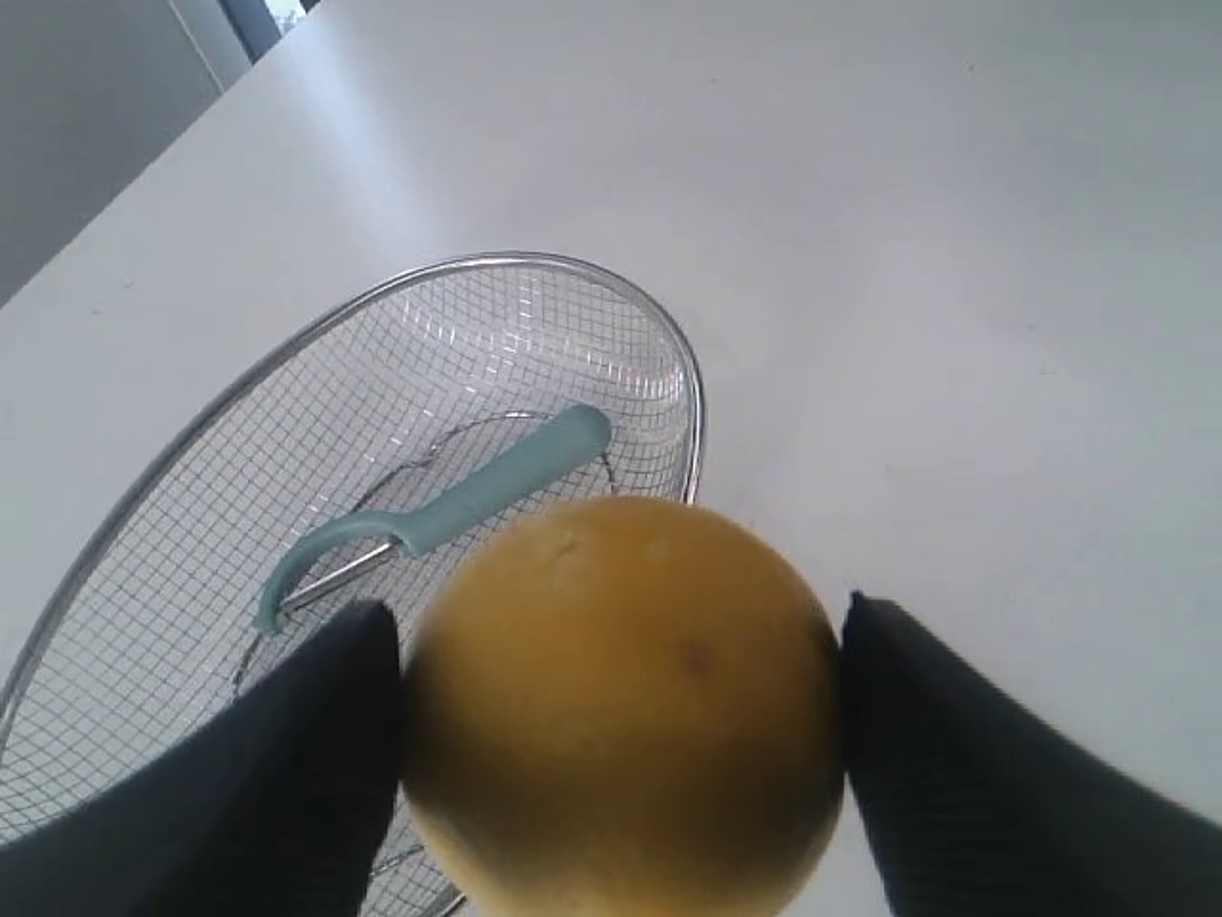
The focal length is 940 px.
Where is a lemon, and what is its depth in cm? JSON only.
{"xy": [621, 709], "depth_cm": 9.9}
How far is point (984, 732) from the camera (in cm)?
8.4
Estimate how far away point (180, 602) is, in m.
0.382
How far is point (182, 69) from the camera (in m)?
0.988
